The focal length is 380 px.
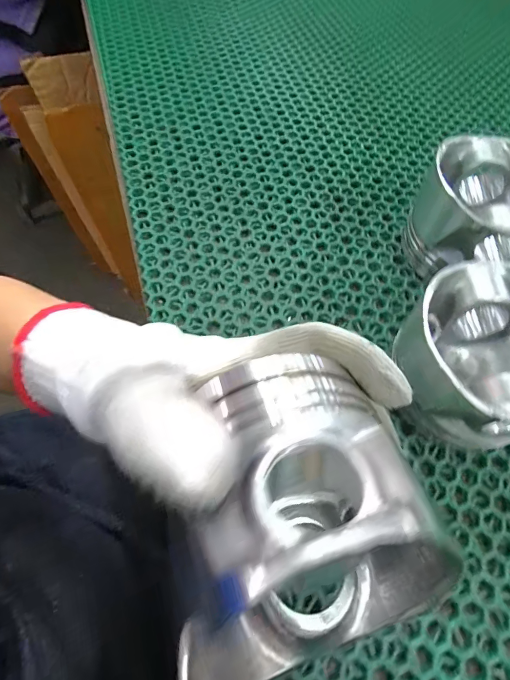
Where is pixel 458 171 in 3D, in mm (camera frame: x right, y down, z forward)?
(141, -118, 240)

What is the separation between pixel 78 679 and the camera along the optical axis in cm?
25.7

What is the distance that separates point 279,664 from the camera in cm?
15.0

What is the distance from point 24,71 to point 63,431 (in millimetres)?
560

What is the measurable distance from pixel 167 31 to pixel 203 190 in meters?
0.429

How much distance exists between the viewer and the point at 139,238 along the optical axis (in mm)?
294

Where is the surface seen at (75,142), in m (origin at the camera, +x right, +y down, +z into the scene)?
(-0.323, -0.366, 0.699)

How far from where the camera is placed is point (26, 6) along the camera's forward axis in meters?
0.529

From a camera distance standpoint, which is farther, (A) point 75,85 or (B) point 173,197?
(A) point 75,85

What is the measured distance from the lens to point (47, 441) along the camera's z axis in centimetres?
38.9

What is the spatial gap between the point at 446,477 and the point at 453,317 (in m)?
0.092

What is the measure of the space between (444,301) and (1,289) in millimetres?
237

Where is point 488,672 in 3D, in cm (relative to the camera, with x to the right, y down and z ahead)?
(10.9, 15.1, 18.7)

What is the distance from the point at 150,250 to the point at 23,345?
0.129m

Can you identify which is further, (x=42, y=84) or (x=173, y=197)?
(x=42, y=84)

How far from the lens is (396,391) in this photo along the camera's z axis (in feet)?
0.501

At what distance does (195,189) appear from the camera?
0.315 meters

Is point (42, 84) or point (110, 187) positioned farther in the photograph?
point (110, 187)

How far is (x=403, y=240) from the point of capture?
28.6 cm

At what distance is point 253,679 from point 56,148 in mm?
838

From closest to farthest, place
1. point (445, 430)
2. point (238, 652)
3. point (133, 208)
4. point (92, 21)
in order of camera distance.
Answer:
1. point (238, 652)
2. point (445, 430)
3. point (133, 208)
4. point (92, 21)

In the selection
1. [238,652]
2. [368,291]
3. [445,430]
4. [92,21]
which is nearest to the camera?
[238,652]

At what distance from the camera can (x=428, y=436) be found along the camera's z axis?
0.746 feet
